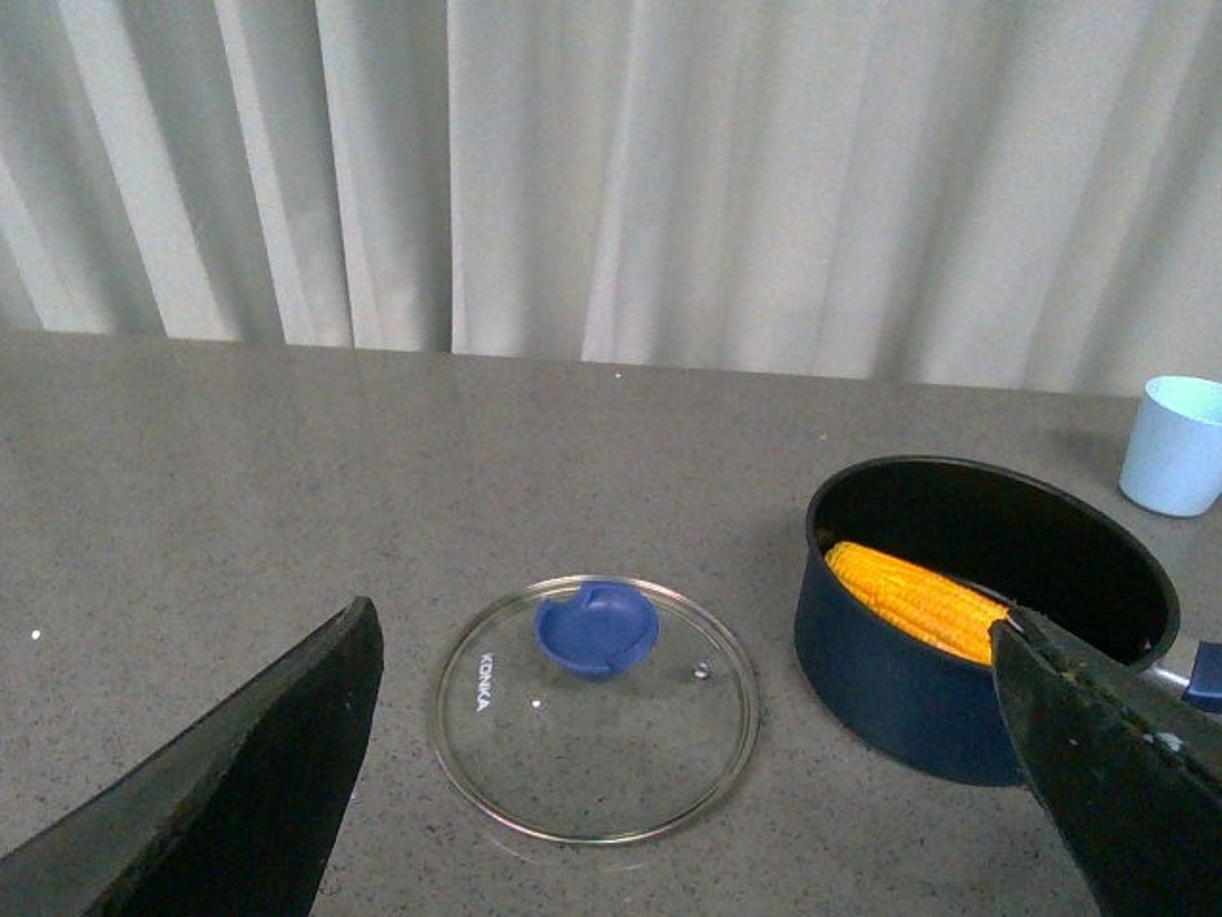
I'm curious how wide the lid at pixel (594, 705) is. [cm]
I'd say 16.7 cm.
